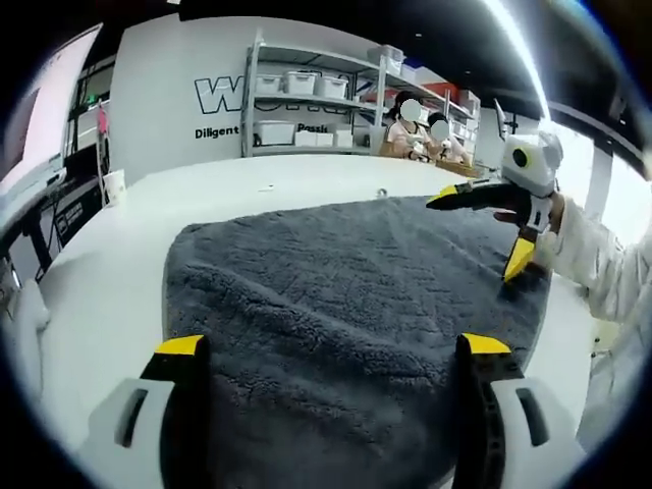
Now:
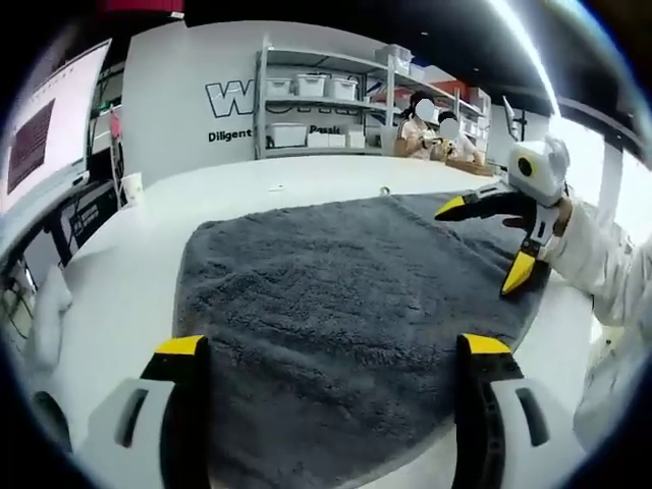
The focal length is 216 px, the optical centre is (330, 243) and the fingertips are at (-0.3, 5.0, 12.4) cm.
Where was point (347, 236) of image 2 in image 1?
[347, 243]
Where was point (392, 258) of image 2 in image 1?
[397, 268]
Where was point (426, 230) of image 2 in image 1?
[428, 236]
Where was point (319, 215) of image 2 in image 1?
[316, 218]
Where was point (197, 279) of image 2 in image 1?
[183, 291]
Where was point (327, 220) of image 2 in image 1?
[325, 224]
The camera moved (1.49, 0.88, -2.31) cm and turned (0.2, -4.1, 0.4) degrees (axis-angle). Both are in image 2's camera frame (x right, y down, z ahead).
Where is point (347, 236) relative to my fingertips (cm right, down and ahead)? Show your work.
Match in image 1: (347, 243)
Lens distortion: small
Corrected for the turn = (347, 243) rotated by (-0.2, 4.1, -0.4) degrees = (363, 244)
Parallax in x = 363 − 347 = 16 px
Pixels from centre = 363 − 330 = 33 px
Depth = (focal length × move right − pixels from centre × move ahead) / parallax = (216 × 1.49 − 33 × (-2.31)) / 16 = (321.84 − (-76.23)) / 16 = 398.07 / 16 = 24.9 cm
Right of the camera = (x − centre x) × depth / focal length = (347 − 330) × 24.9 / 216 = 2.0 cm
Down from the camera = (y − centre y) × depth / focal length = (236 − 243) × 24.9 / 216 = -0.8 cm
From the fingertips = (right, down, depth) − fingertips = (2.0, -0.8, 24.9) − (-0.3, 5.0, 12.4) = (2.3, -5.8, 12.5) cm
Would the fingertips close on that exact spot? no
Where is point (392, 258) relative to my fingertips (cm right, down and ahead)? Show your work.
Match in image 1: (397, 268)
Lens distortion: small
Corrected for the turn = (397, 268) rotated by (-0.2, 4.1, -0.4) degrees = (415, 269)
Parallax in x = 415 − 392 = 23 px
Pixels from centre = 415 − 330 = 85 px
Depth = (focal length × move right − pixels from centre × move ahead) / parallax = (216 × 1.49 − 85 × (-2.31)) / 23 = (321.84 − (-196.35)) / 23 = 518.19 / 23 = 22.5 cm
Right of the camera ≈ 6.7 cm
Down from the camera ≈ 1.6 cm
From the fingertips = (right, down, depth) − fingertips = (6.7, 1.6, 22.5) − (-0.3, 5.0, 12.4) = (7.0, -3.4, 10.1) cm
Would the fingertips close on that exact spot? no
